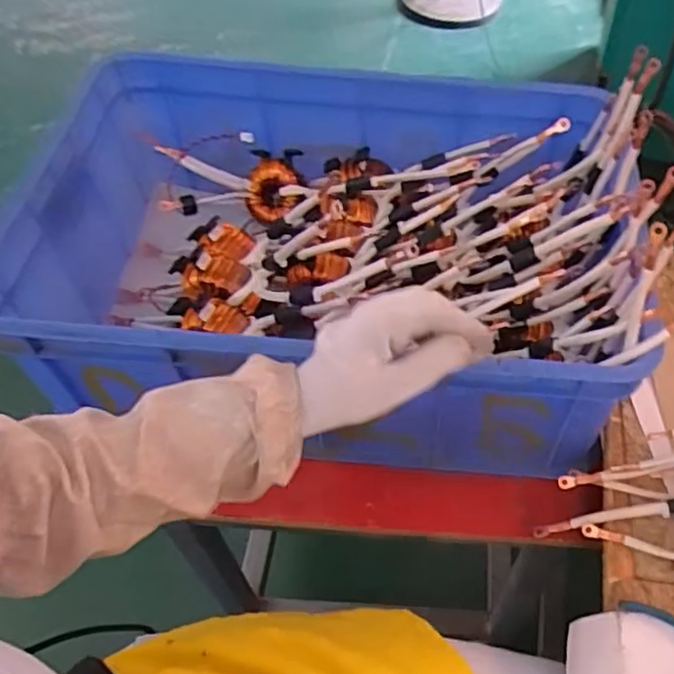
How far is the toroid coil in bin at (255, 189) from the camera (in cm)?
81.5
